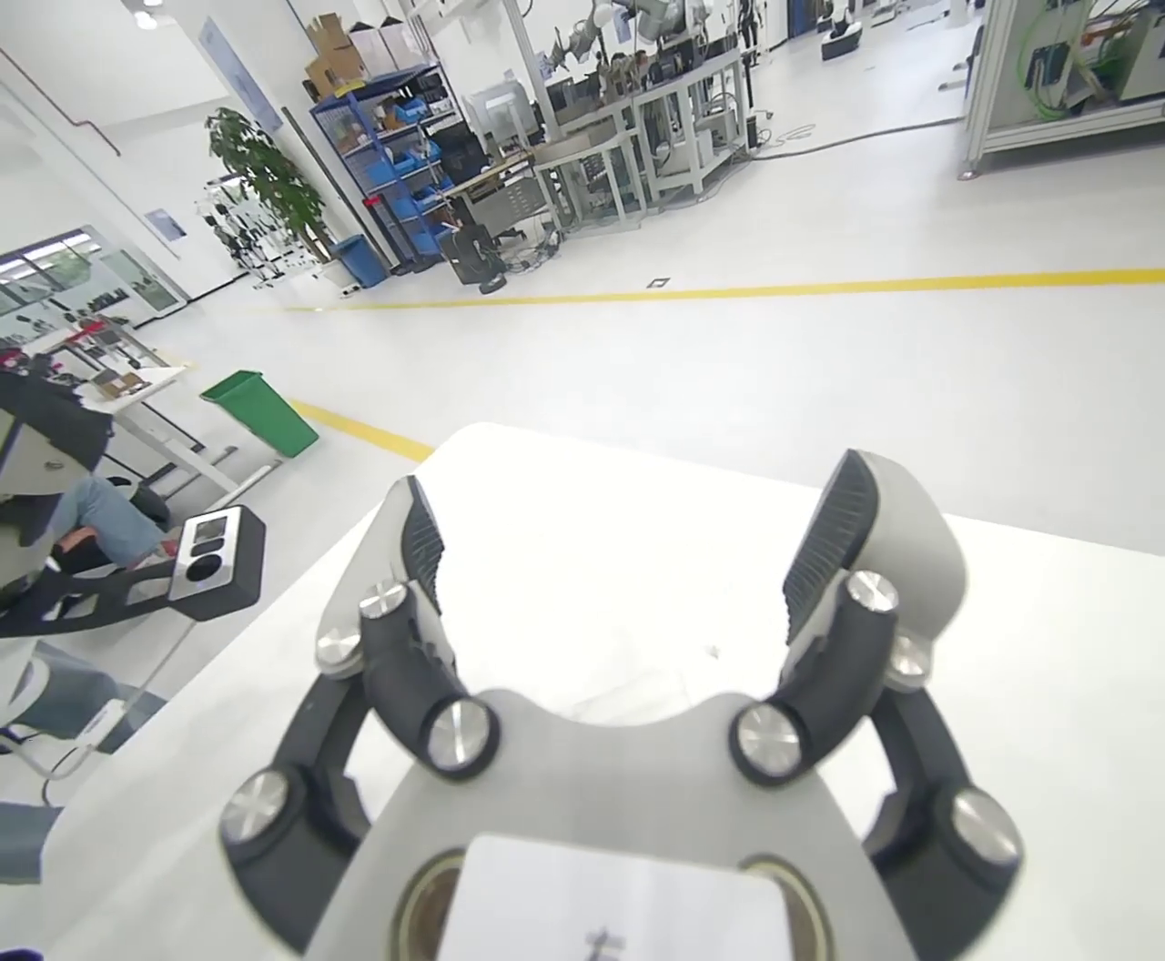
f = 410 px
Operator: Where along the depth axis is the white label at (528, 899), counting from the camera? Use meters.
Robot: That's 0.043 m.
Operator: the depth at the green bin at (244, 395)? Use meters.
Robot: 2.108 m or so.
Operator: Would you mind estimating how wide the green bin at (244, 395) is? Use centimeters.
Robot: I'd estimate 23.9 cm.
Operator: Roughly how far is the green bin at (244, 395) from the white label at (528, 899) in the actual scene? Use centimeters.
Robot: The distance is about 284.5 cm.
